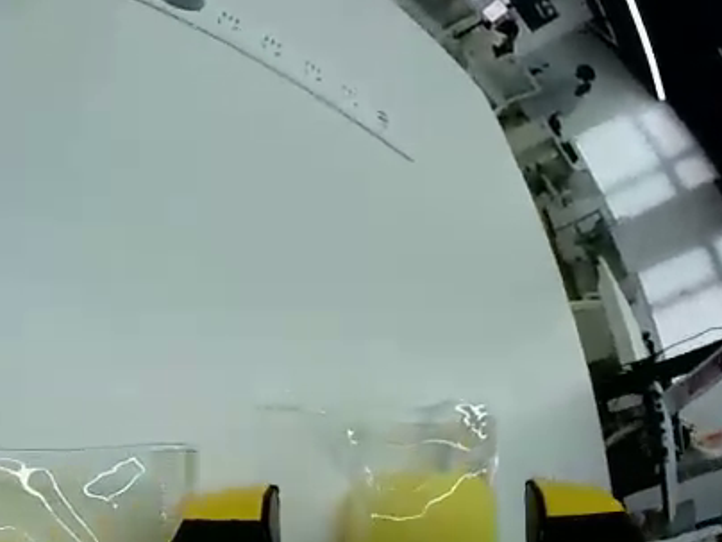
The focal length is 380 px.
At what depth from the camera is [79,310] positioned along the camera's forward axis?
105 mm

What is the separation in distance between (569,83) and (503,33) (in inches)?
29.77

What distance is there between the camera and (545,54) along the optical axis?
16.320 ft

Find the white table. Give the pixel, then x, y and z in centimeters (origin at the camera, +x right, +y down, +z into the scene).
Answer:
(183,240), at (-7.6, -1.4, 14.8)

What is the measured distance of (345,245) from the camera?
224 millimetres

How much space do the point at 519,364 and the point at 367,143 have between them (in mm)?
245

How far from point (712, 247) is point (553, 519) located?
5032mm

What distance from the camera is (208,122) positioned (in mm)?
184

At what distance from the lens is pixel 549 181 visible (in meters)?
4.05

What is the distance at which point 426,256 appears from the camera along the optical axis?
287mm

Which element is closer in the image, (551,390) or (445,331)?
(445,331)

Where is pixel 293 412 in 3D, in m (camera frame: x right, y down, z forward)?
(-0.029, 0.059, 0.150)

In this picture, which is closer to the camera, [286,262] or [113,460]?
[113,460]

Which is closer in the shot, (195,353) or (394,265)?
(195,353)

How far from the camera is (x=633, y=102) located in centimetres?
397.0

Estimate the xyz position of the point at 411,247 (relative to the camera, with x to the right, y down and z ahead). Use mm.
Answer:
(37, -17, 277)

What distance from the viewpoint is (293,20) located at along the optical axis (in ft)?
1.01

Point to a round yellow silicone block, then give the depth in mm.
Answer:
(417, 541), 119 mm

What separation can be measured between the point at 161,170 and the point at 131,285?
0.06m
